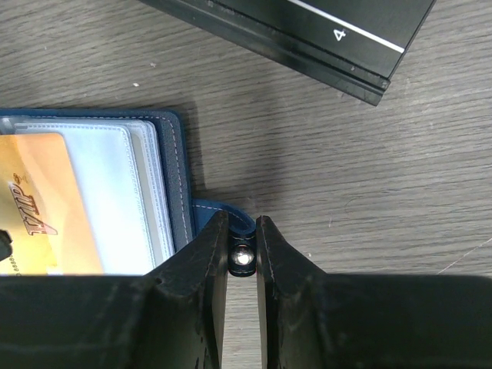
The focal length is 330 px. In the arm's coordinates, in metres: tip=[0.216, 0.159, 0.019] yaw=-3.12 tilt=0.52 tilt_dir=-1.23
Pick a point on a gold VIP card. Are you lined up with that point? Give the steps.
Gold VIP card: at (15, 167)
Spot straight below the gripper: (242, 223)
Gap right in the picture ≈ -0.100 m
Gap up in the picture ≈ 0.024 m
Picture right, in the arm's axes = (cos(yaw), sin(yaw)) = (cos(-3.12), sin(-3.12)) = (-1.000, -0.022)
Picture up, in the arm's axes = (-sin(yaw), cos(yaw)) = (0.022, -1.000)
Move = gap right × picture right + gap up × picture up = -0.100 × (-1.000, -0.022) + 0.024 × (0.022, -1.000) = (0.101, -0.022) m
New position = tip + move = (0.216, 0.159) + (0.101, -0.022) = (0.317, 0.137) m
Length of the move = √(0.101² + (-0.022)²) = 0.103 m
Lined up (within 0.02 m)? 0.103 ≥ 0.02, so no
